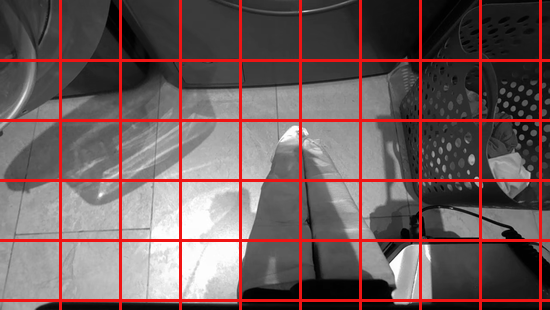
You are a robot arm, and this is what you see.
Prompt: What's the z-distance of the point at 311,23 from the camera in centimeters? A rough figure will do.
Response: Approximately 57 cm.

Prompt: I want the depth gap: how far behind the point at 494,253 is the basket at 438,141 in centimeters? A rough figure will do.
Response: Approximately 12 cm.

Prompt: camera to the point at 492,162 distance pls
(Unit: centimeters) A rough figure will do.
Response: Approximately 63 cm.

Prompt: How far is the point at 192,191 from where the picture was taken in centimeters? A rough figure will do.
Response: Approximately 73 cm.

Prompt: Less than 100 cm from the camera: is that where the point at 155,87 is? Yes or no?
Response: Yes.

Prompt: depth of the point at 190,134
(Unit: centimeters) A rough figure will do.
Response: Approximately 76 cm.

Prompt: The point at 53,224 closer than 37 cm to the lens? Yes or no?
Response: No.

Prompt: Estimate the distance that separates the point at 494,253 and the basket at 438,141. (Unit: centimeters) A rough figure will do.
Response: Approximately 23 cm.

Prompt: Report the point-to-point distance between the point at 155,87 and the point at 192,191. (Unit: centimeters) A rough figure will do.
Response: Approximately 32 cm.

